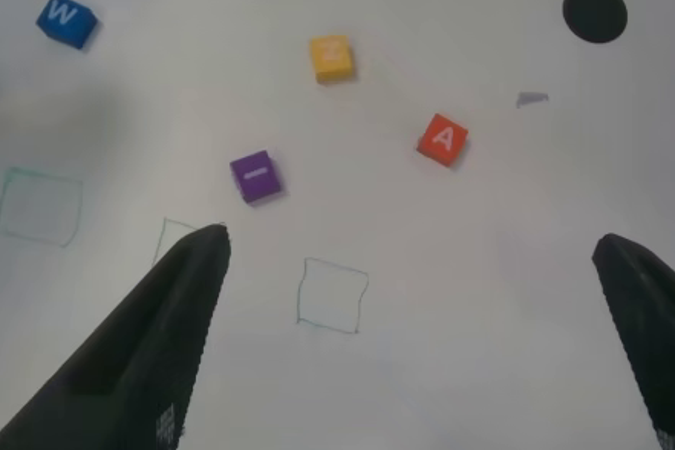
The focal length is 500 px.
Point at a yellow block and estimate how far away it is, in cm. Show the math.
Location: (331, 46)
Edges: (327, 37), (336, 80)
Size in pixels = √((336 - 327)² + (80 - 37)²) = 44 px
Real size ≈ 3.4 cm
Depth = focal length · real size / size in pixels = 500 · 3.4 / 44 = 38.6 cm
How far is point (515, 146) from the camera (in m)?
0.409
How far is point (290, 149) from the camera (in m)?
0.392
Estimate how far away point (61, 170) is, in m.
0.375
